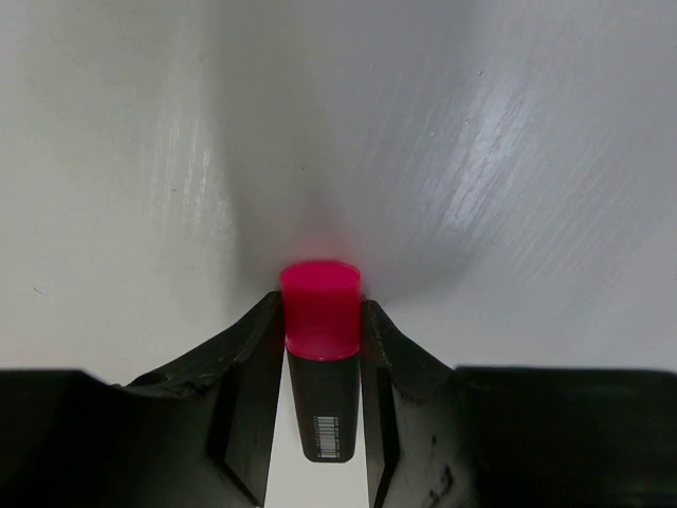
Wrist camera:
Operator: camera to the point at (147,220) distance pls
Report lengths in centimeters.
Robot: 13.2 cm
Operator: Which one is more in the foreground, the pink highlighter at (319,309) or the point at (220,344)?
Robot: the point at (220,344)
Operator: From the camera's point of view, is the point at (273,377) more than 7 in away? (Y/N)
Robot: N
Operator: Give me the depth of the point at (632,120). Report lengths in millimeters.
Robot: 119 mm
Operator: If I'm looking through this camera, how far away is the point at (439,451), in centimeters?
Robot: 3.6 cm
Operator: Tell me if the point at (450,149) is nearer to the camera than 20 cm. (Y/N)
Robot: Y
